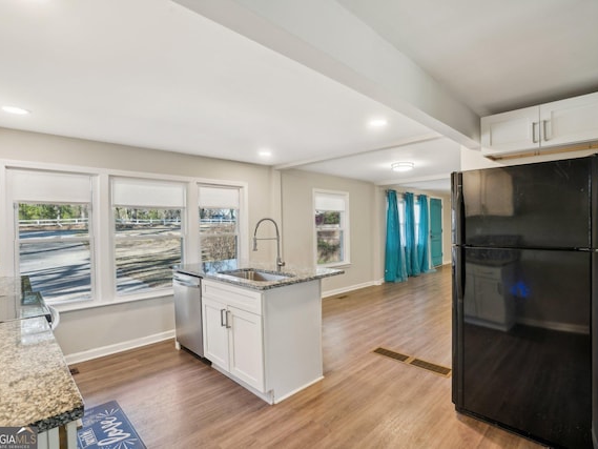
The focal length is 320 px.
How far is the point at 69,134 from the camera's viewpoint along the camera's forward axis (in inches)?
126

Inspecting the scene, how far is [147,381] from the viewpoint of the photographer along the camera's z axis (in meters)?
2.87

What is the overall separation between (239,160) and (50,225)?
228 centimetres

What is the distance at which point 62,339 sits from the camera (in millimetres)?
3277

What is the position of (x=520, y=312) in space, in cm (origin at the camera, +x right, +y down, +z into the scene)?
(136, 54, 192)

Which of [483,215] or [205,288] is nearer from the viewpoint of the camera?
[483,215]

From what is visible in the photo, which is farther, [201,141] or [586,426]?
[201,141]

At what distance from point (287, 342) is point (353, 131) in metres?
2.08

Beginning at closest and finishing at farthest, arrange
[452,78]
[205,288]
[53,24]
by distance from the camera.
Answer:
[53,24]
[452,78]
[205,288]

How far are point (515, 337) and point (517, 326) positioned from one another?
0.07 metres

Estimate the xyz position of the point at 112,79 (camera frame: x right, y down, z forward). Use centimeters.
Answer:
(-118, -92, 205)

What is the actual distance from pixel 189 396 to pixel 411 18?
9.65 feet

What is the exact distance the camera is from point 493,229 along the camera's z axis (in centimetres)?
200

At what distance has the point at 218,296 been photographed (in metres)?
2.88

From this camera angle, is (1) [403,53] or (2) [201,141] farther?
(2) [201,141]

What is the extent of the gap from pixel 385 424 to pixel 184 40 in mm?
2660

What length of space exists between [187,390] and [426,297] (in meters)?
4.40

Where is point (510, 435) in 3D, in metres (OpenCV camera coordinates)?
(1.37, 1.37, 2.02)

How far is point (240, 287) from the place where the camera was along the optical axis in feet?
8.51

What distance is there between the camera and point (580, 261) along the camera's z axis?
1721mm

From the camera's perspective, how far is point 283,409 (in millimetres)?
2377

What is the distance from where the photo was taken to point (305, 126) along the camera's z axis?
9.95ft

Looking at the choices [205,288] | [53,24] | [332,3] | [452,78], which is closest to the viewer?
[332,3]
